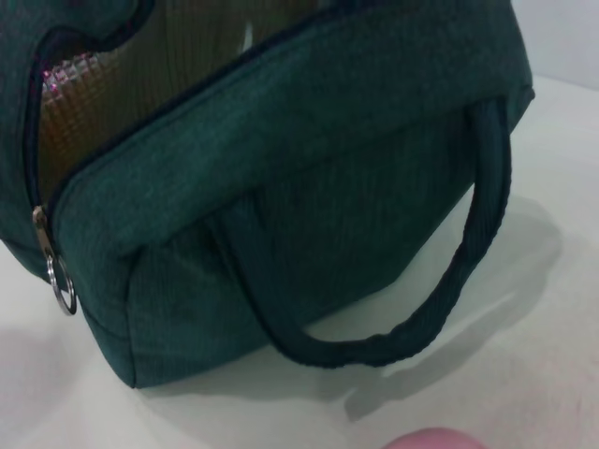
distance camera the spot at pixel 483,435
Looks like 10.4 inches.
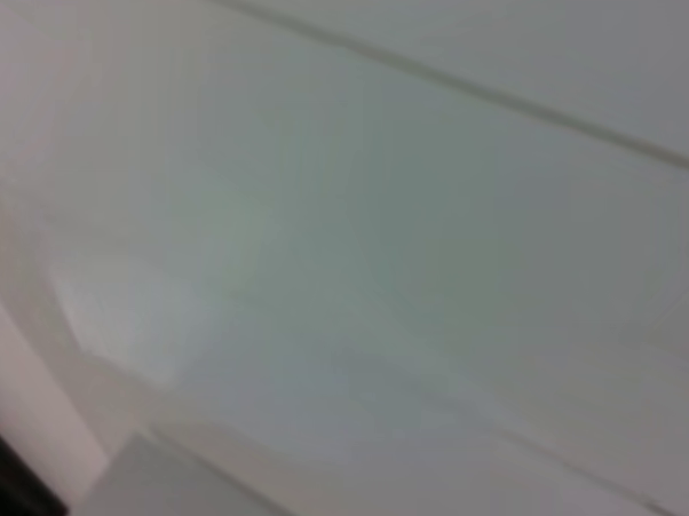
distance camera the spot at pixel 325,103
Looks like 17.7 inches.
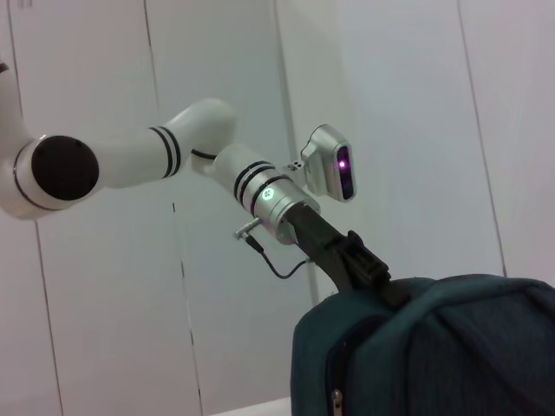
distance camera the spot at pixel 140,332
Looks like 55.4 inches.
